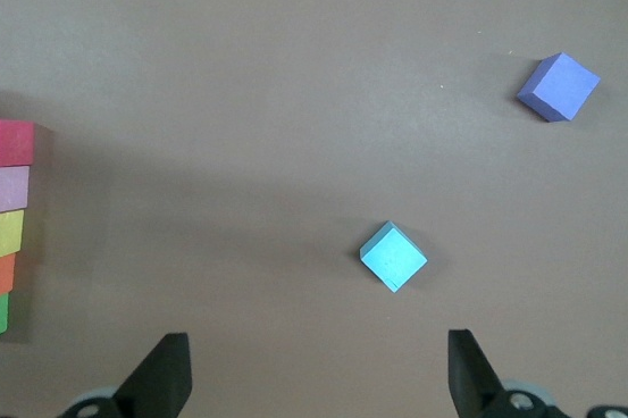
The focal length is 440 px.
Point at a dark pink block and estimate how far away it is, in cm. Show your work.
Pixel: (7, 138)
Edges: (8, 120), (8, 165)
Size in the image = 165 - 120 = 45 px
Physical size: about 5.7 cm
Depth = focal length * physical size / size in the image = 440 * 5.7 / 45 = 55.7 cm
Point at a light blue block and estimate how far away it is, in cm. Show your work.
Pixel: (390, 255)
Edges: (372, 237), (412, 276)
Size in the image = sqrt((412 - 372)^2 + (276 - 237)^2) = 56 px
Physical size: about 7.0 cm
Depth = focal length * physical size / size in the image = 440 * 7.0 / 56 = 55.0 cm
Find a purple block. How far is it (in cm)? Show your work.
Pixel: (3, 183)
Edges: (6, 167), (6, 210)
Size in the image = 210 - 167 = 43 px
Physical size: about 5.9 cm
Depth = focal length * physical size / size in the image = 440 * 5.9 / 43 = 60.4 cm
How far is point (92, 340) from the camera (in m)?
0.626
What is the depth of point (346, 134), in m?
0.599
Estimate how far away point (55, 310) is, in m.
0.623
